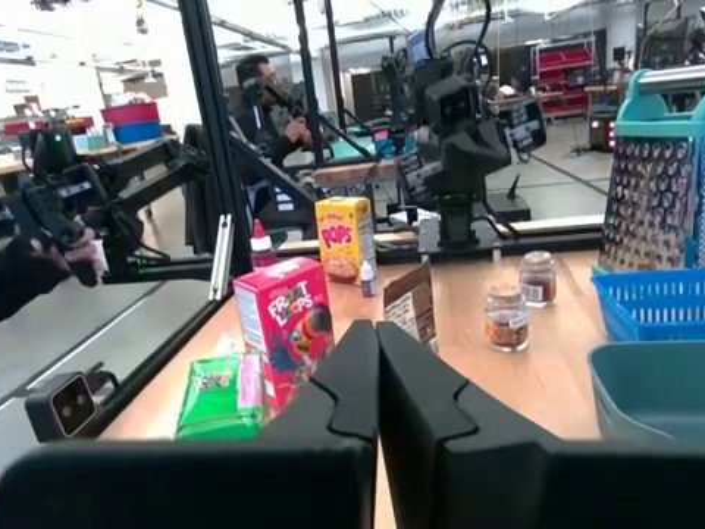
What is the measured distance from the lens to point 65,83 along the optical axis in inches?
167.65

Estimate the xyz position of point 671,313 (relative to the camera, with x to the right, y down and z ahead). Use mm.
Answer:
(314, 48, 480)

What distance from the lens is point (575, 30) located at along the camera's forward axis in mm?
4390

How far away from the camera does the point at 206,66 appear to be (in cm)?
70.8

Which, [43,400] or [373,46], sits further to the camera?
[373,46]

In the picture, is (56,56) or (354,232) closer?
(354,232)

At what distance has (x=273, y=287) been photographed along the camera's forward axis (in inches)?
15.71

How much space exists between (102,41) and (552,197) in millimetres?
4152

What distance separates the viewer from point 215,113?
0.730 meters

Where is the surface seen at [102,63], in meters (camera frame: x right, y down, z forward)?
(-2.326, -1.860, 4.302)

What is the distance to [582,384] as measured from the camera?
41.5 cm

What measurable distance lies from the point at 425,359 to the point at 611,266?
2.067 feet

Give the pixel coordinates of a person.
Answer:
(262, 130)

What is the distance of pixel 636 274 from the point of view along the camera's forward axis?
0.479 metres

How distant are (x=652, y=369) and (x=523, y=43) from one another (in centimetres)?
468.3

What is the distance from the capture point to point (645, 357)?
1.159 feet

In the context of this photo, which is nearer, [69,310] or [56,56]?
[69,310]

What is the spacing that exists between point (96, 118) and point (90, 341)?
2156 mm
